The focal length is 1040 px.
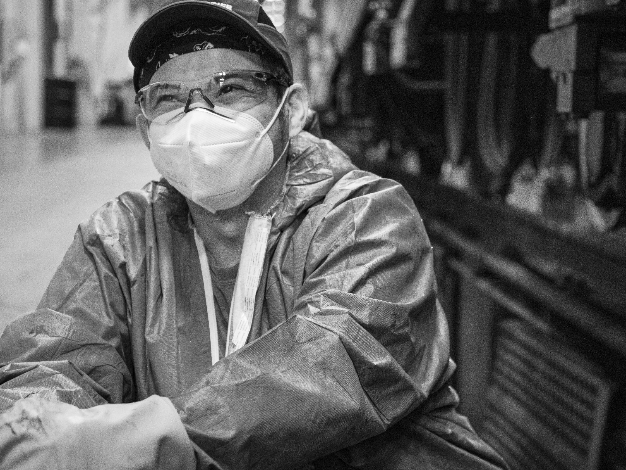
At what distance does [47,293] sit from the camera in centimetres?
187

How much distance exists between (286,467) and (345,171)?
0.61 metres

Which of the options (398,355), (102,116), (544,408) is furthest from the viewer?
(102,116)

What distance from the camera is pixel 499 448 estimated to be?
5314 millimetres

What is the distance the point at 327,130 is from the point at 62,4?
10.3 meters

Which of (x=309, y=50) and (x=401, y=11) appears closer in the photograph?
(x=401, y=11)

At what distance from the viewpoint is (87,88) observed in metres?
28.5

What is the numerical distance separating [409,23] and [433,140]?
13.9ft

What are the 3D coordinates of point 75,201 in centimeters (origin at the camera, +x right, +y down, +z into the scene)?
(-128, -18, 574)

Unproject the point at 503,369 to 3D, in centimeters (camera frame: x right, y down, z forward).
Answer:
(100, 71, 541)

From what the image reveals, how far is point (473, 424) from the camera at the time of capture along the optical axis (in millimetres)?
6230

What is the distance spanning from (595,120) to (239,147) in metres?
2.36

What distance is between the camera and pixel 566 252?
17.8 ft

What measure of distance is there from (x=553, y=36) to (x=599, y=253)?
2.05 meters

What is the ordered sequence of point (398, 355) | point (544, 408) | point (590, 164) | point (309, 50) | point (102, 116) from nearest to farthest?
point (398, 355) → point (590, 164) → point (544, 408) → point (309, 50) → point (102, 116)

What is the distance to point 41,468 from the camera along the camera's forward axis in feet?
4.55

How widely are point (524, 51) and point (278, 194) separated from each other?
172 inches

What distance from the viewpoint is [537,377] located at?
15.9 ft

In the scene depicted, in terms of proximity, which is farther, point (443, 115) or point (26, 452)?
point (443, 115)

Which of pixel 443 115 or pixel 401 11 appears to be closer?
pixel 401 11

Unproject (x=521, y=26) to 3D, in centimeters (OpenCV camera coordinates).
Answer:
(102, -102, 503)

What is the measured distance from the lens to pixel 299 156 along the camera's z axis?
6.55 ft

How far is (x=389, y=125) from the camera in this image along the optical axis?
1011cm
